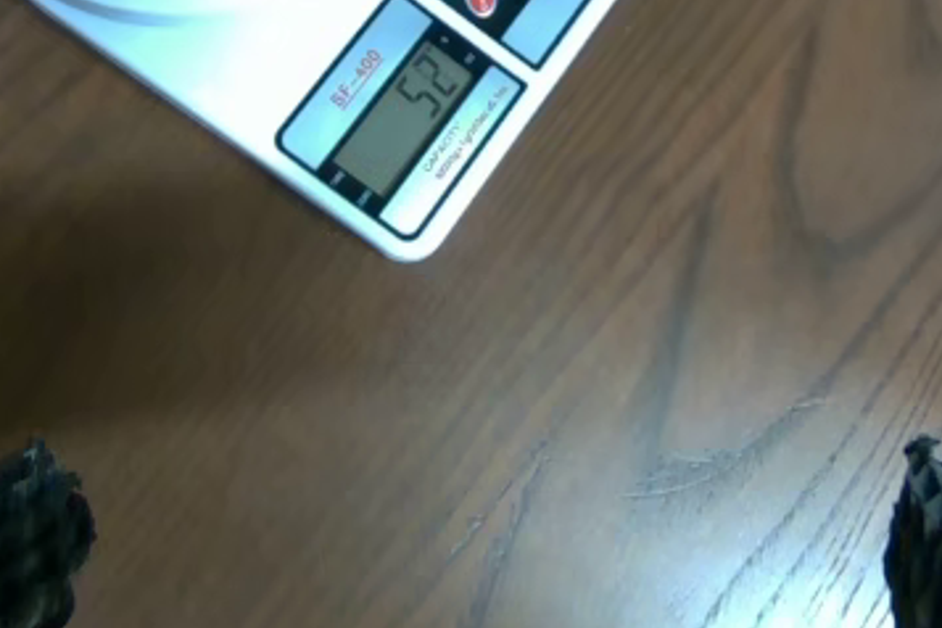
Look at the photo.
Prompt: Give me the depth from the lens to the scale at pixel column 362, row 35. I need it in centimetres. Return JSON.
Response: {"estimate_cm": 28.0}

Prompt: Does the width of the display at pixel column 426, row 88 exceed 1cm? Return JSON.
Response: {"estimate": true}

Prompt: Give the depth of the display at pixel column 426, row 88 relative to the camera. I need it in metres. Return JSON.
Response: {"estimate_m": 0.283}

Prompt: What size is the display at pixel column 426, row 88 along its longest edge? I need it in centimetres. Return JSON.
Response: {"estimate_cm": 5.0}

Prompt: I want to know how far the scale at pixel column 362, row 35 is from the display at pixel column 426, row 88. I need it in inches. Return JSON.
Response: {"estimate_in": 1.1}

